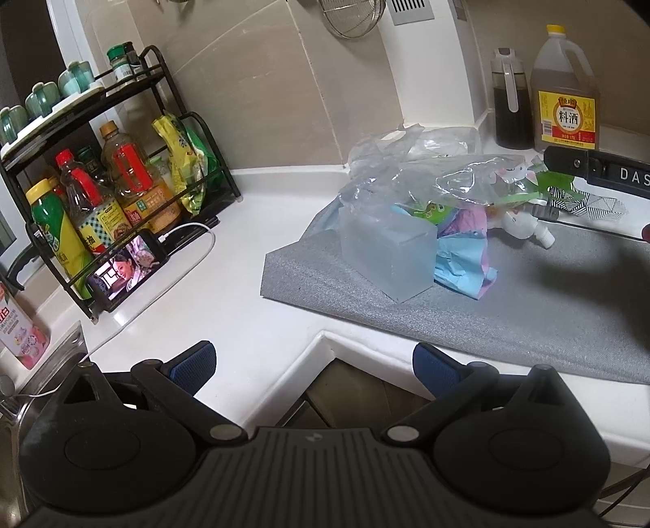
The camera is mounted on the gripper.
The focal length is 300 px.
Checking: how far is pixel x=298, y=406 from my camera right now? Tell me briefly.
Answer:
Approximately 29.8 cm.
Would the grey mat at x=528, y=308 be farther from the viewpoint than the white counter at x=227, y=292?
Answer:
no
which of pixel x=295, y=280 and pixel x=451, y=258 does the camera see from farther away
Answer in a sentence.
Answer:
Pixel x=295, y=280 is deeper.
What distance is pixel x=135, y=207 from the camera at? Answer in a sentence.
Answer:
Its depth is about 49.5 cm.
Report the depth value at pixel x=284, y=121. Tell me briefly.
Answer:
Roughly 45.1 cm.
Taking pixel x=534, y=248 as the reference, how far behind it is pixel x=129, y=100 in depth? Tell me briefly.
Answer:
About 29.0 cm further away.
